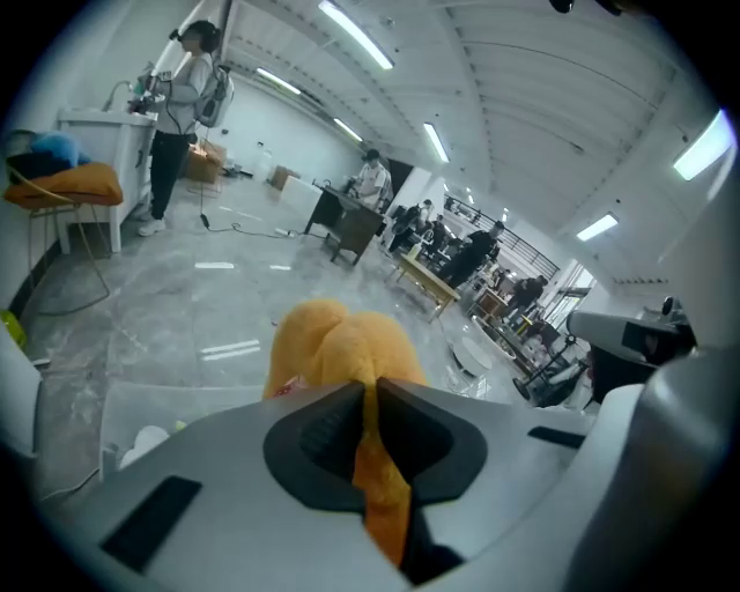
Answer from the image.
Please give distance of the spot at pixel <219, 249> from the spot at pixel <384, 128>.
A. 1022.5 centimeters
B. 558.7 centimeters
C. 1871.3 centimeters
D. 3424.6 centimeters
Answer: B
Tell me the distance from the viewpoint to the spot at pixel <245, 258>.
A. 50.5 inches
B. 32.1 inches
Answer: A
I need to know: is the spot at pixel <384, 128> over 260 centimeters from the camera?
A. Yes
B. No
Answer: A
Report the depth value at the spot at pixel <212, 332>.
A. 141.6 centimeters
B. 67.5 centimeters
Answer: B
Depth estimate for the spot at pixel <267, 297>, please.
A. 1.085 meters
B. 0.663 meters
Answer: A
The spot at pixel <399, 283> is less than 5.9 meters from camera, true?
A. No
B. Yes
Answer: B
